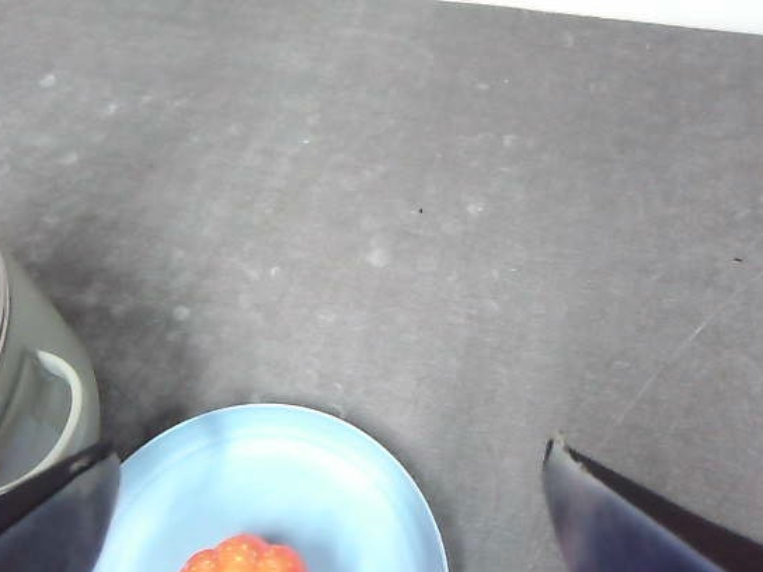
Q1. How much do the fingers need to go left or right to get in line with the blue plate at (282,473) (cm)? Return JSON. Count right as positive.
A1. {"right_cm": -2.8}

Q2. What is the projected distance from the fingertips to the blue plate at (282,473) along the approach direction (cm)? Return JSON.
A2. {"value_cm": 19.7}

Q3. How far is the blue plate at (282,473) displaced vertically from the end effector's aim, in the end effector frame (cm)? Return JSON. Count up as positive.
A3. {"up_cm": -13.5}

